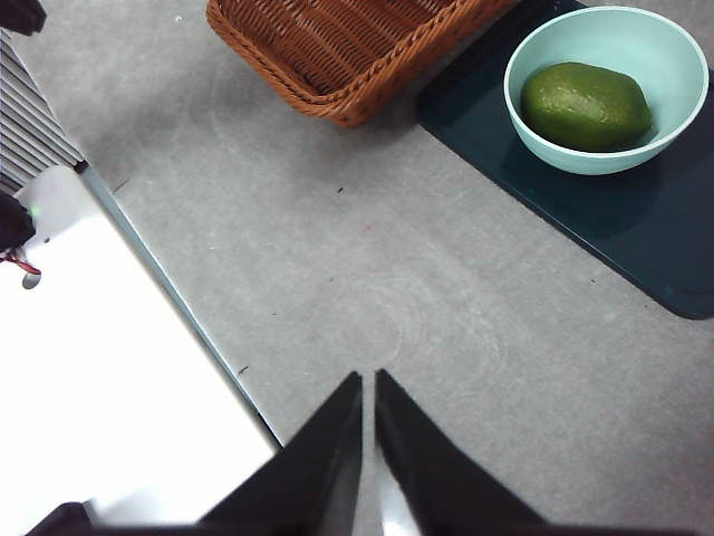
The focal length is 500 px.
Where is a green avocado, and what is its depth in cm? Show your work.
Location: (584, 106)
Endpoints: (523, 94), (651, 122)
Size in pixels = sqrt((651 - 523)^2 + (122 - 94)^2) = 131 px
True size: about 8.3 cm
Distance = focal length * true size / size in pixels = 500 * 8.3 / 131 = 31.7 cm
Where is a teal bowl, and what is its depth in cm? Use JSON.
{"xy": [633, 41], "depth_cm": 34.5}
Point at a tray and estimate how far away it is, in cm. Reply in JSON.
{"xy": [643, 218], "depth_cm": 33.4}
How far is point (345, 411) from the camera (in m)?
0.10
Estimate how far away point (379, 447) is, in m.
0.11
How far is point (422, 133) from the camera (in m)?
0.41
